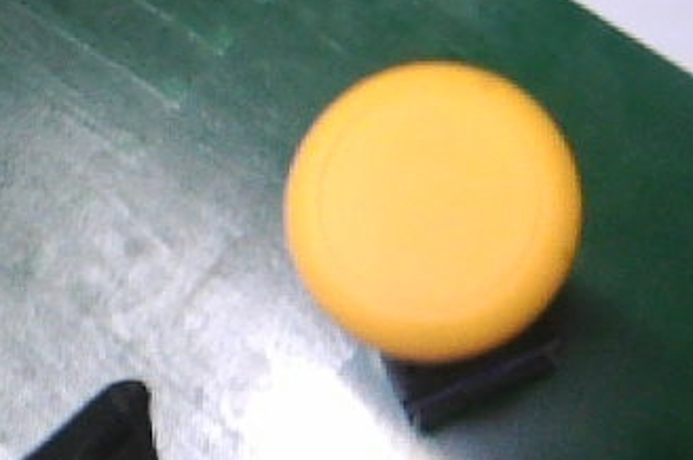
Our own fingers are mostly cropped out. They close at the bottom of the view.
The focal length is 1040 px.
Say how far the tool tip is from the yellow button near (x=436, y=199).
Measured from the fingertips, the yellow button near (x=436, y=199) is 1.4 inches away.
